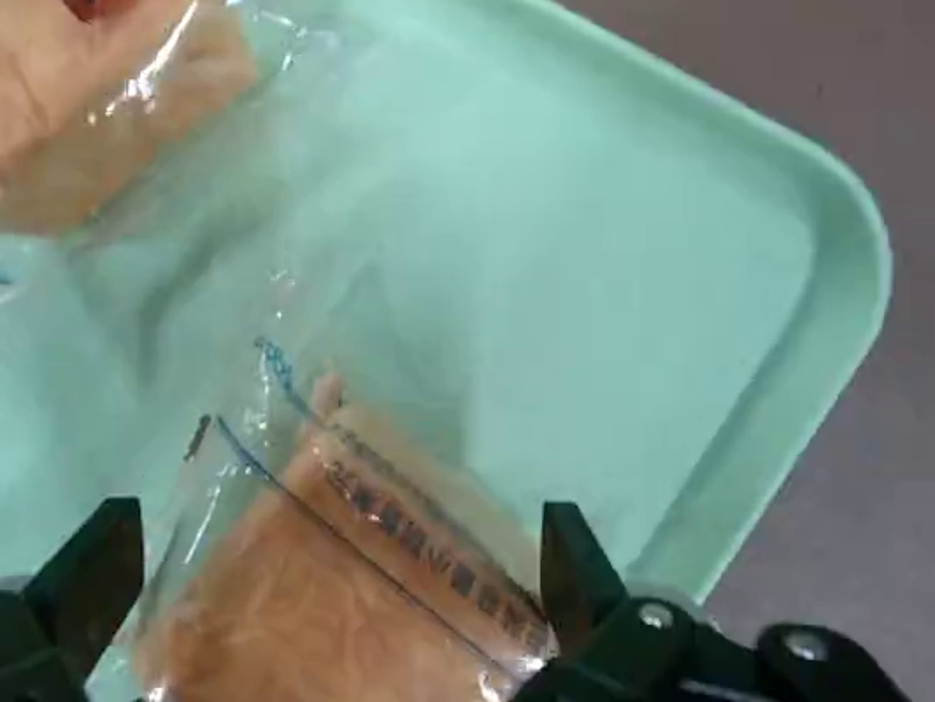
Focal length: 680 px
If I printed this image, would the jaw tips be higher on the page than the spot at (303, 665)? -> yes
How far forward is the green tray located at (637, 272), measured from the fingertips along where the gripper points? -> about 0.6 in
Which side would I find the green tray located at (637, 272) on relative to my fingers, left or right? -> right
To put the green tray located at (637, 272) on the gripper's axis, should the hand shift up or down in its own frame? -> up
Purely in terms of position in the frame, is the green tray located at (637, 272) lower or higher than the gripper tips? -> higher
